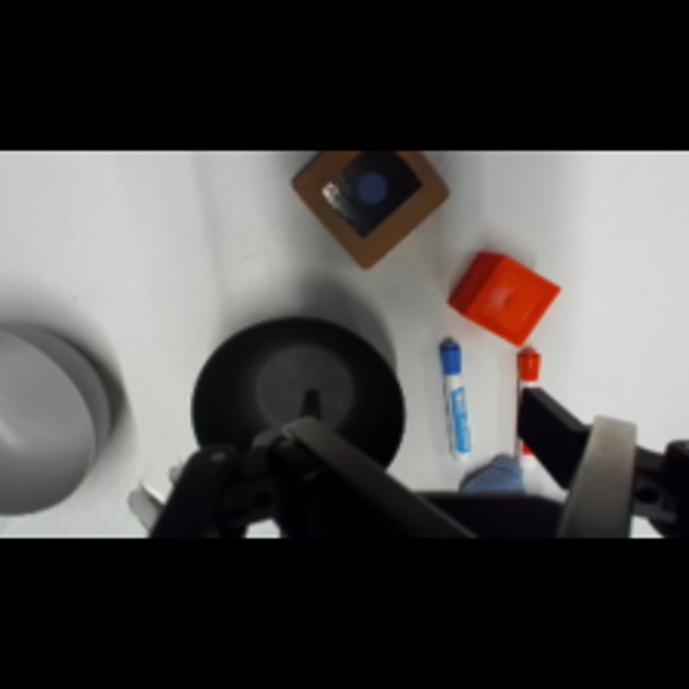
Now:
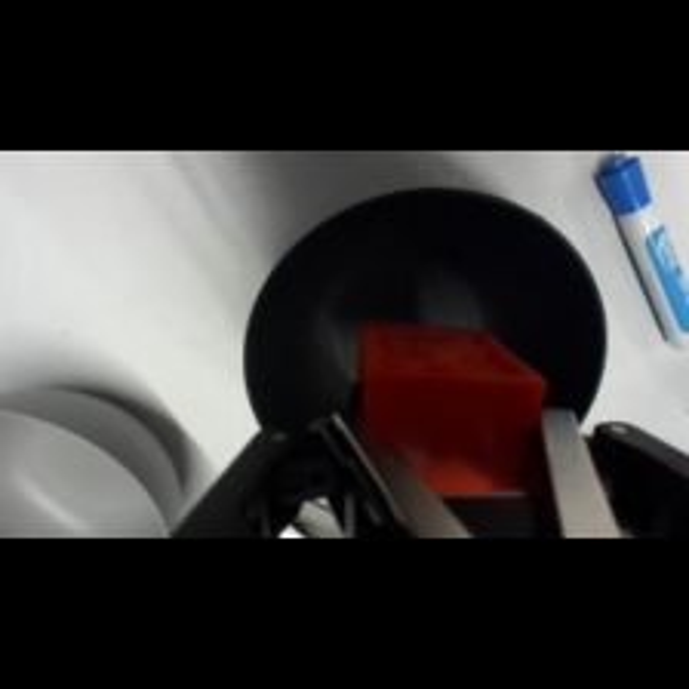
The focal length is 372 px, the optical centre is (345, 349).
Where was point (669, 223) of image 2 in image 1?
[469, 387]
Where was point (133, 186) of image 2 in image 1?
[174, 234]
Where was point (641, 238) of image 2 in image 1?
[451, 390]
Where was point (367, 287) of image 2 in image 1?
[293, 354]
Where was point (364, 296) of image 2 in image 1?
[289, 358]
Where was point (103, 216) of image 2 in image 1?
[144, 242]
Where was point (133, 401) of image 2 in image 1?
[100, 362]
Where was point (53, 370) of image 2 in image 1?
[50, 319]
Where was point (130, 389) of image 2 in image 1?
[102, 353]
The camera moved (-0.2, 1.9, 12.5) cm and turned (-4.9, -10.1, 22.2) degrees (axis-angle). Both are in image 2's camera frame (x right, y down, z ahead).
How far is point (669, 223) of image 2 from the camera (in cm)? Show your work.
Same point in image 1: (469, 387)
Lens distortion: small
Without the rotation = (469, 387) rotated by (4.9, 10.1, -22.2) degrees = (545, 291)
Parallax in x = 545 - 669 = -124 px
Pixels from centre = 545 - 345 = 200 px
Depth = (focal length × move right - pixels from centre × move ahead) / parallax = (372 × (-0.2) - 200 × 12.5) / (-124) = (-74.4 - 2500) / (-124) = -2574.4 / (-124) = 20.8 cm
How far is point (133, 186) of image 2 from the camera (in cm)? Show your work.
Same point in image 1: (174, 234)
Lens distortion: small
Without the rotation = (174, 234) rotated by (4.9, 10.1, -22.2) degrees = (210, 267)
Parallax in y = 267 - 186 = 81 px
Pixels from centre = 267 - 349 = -82 px
Depth = (focal length × move down - pixels from centre × move ahead) / parallax = (372 × 1.9 - (-82) × 12.5) / 81 = (706.8 - (-1025)) / 81 = 1731.8 / 81 = 21.4 cm
